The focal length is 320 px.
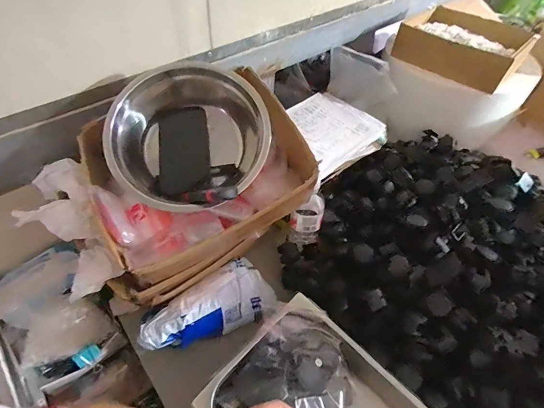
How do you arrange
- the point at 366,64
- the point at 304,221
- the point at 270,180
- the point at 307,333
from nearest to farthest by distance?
the point at 270,180 < the point at 307,333 < the point at 304,221 < the point at 366,64

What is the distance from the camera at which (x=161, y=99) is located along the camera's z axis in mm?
544

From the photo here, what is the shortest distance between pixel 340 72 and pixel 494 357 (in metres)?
0.728

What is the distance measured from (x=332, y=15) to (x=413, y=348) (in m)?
0.747

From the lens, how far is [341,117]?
878 mm

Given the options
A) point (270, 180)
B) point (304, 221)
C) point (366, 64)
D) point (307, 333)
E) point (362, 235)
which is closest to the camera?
point (270, 180)

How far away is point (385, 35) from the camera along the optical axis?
1146mm

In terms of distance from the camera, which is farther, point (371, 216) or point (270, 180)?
point (371, 216)

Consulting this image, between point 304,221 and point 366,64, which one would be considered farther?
point 366,64

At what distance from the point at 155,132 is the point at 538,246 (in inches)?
29.85

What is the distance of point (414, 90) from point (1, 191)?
1081mm

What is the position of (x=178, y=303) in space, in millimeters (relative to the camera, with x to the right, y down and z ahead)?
(-163, 171, 567)

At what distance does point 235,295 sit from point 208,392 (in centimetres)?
15.7

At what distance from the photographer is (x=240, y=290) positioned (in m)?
0.625

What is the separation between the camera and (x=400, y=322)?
23.91 inches

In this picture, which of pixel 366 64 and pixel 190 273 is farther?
pixel 366 64

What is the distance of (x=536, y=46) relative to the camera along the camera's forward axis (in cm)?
93.5

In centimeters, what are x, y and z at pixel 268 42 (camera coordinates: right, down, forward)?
(-0.9, -37.2, 71.8)

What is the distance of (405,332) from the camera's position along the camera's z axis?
23.57 inches

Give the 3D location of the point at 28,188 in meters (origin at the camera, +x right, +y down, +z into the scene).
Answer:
(-0.447, -0.028, 0.564)

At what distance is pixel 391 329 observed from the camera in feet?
1.991

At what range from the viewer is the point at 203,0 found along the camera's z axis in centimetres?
55.2

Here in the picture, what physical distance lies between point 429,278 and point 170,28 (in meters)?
0.659
